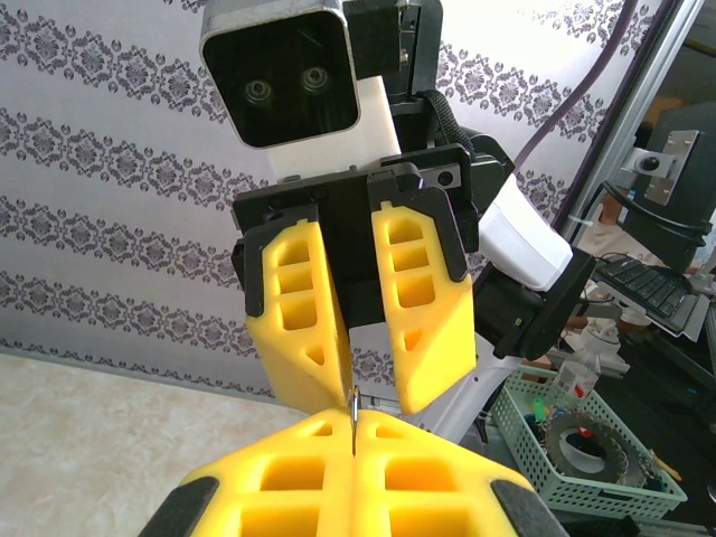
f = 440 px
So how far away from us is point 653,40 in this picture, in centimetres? Roughly 64.2 centimetres.
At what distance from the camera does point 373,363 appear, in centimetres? About 85.1 centimetres.
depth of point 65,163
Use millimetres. 667 millimetres or so.
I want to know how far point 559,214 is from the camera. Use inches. About 29.9 inches.
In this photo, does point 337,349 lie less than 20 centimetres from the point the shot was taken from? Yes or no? yes
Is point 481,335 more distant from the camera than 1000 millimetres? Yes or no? no
